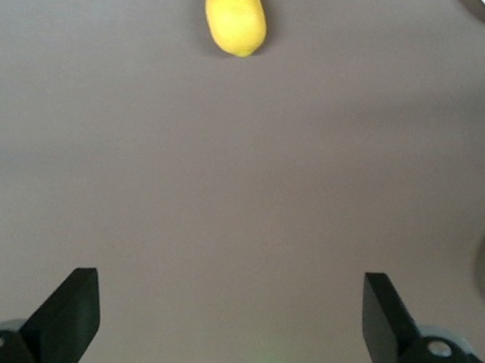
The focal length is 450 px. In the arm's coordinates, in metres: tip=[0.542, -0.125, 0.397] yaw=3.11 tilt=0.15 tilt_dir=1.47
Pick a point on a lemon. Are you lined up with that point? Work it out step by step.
Lemon: at (234, 9)
Where the gripper would land: (254, 96)
Gap right in the picture ~ -0.017 m
Gap up in the picture ~ 0.104 m
Picture right, in the arm's axes = (cos(yaw), sin(yaw)) = (cos(3.11), sin(3.11)) = (-1.000, 0.032)
Picture up, in the arm's axes = (-sin(yaw), cos(yaw)) = (-0.032, -1.000)
Move = gap right * picture right + gap up * picture up = -0.017 * (-1.000, 0.032) + 0.104 * (-0.032, -1.000) = (0.014, -0.105) m
New position = tip + move = (0.542, -0.125) + (0.014, -0.105) = (0.556, -0.230) m
Length of the move = sqrt(0.014**2 + (-0.105)**2) = 0.106 m
Lined up (within 0.02 m)? 0.106 >= 0.02, so no
